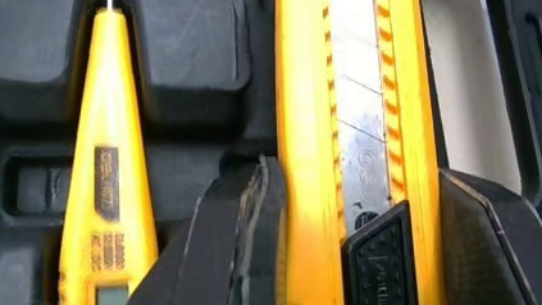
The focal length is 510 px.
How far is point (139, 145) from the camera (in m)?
0.097
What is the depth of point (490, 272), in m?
0.070
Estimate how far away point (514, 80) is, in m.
0.133
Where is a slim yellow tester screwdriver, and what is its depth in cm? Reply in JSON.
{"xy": [109, 236], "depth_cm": 9.0}
